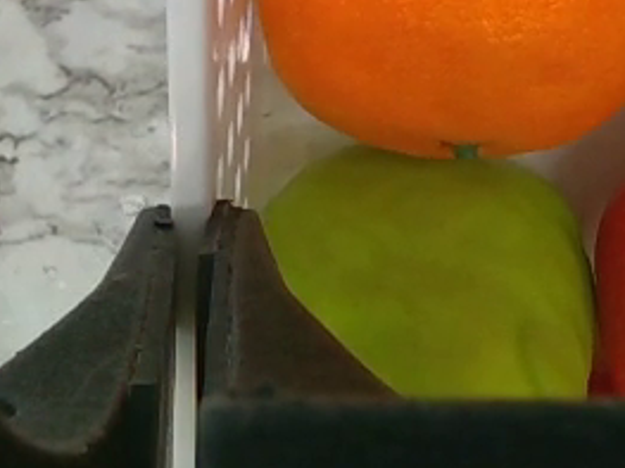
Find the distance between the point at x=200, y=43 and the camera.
~12.5 centimeters

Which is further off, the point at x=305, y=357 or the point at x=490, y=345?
the point at x=490, y=345

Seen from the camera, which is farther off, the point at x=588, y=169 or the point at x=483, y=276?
the point at x=588, y=169

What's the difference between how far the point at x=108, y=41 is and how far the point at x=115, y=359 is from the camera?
~15.2 centimeters

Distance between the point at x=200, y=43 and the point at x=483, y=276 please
~6.9 centimeters

